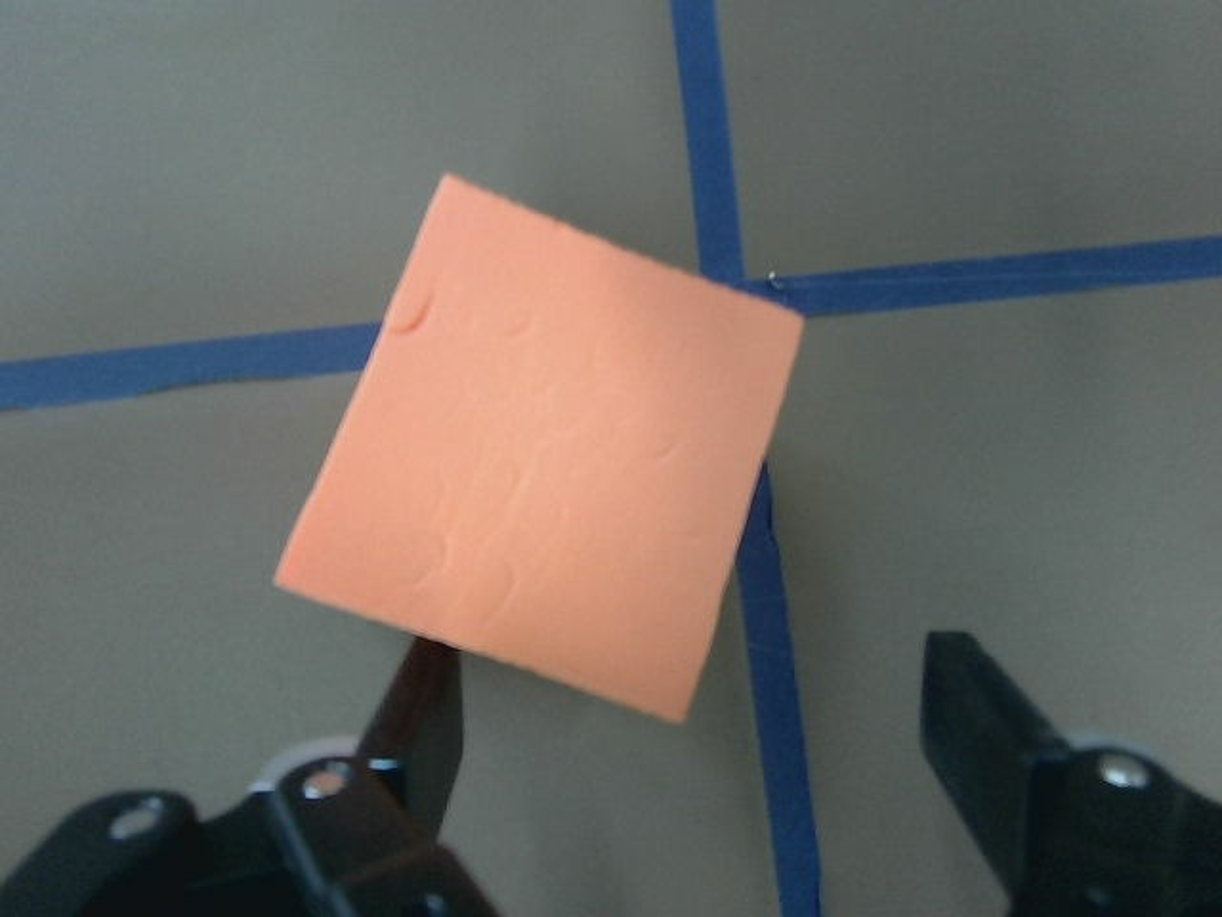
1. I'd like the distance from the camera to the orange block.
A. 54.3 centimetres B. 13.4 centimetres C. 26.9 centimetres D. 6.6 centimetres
B.
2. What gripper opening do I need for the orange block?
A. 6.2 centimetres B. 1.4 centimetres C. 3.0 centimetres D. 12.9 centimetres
A.
